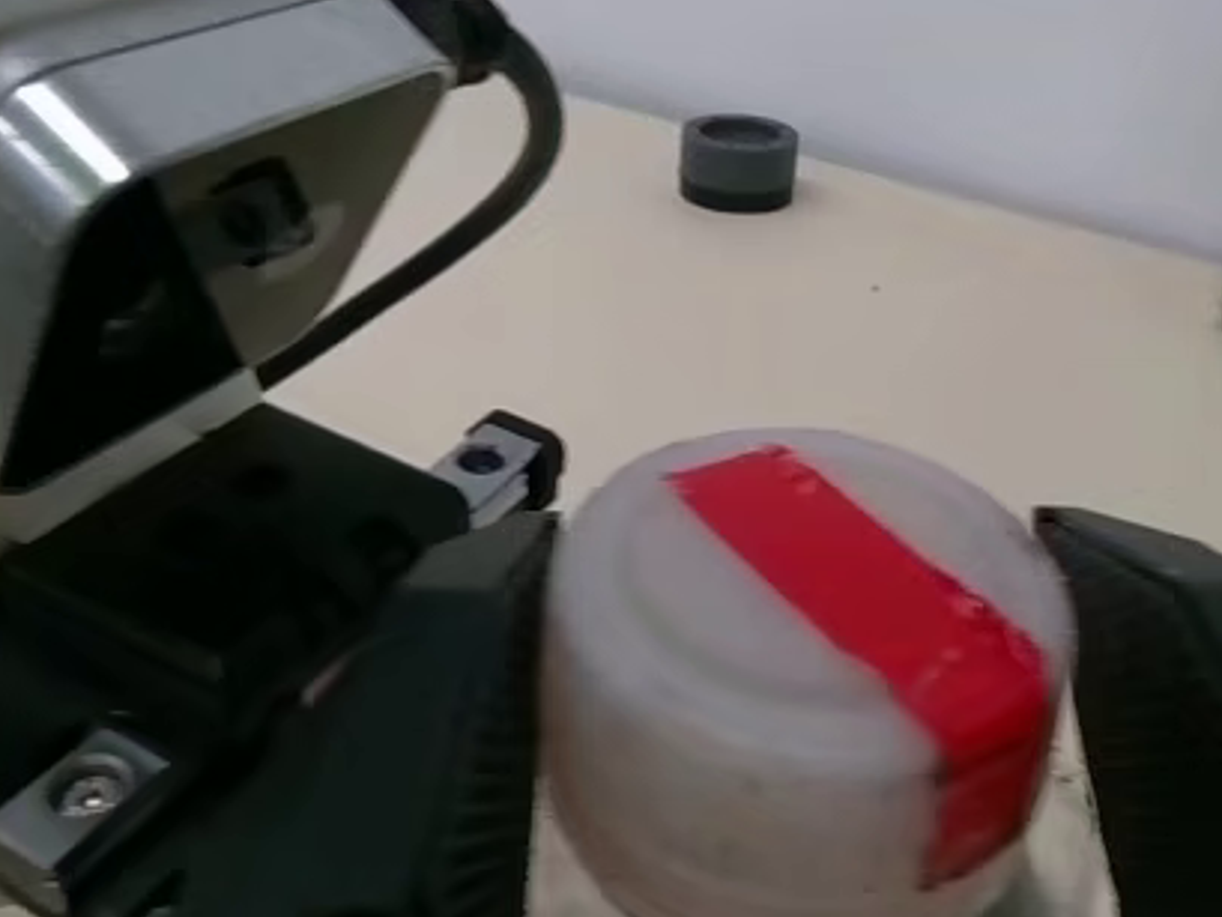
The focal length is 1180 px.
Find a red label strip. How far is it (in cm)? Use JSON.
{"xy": [957, 664], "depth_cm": 8.0}
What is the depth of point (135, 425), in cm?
11.6
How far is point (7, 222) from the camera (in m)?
0.08
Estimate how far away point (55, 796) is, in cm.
11.5
